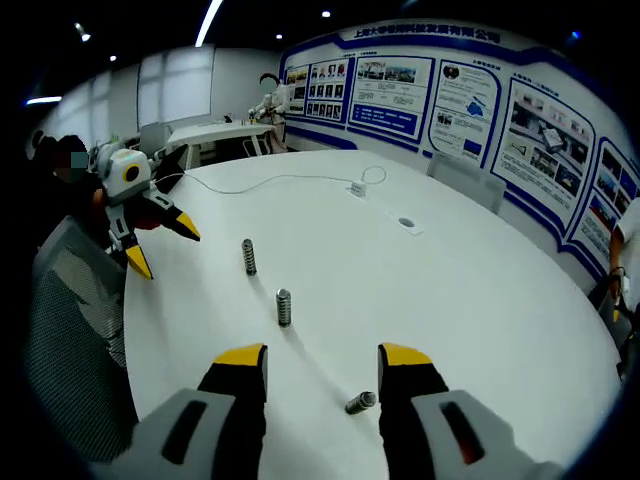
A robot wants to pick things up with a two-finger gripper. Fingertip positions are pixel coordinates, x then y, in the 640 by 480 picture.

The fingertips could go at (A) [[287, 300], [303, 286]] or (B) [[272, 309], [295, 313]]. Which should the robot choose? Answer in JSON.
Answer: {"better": "B", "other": "misses"}

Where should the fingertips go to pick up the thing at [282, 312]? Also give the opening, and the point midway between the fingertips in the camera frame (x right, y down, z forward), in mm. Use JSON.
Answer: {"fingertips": [[262, 305], [307, 312]], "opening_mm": 51, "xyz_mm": [-44, 69, 228]}

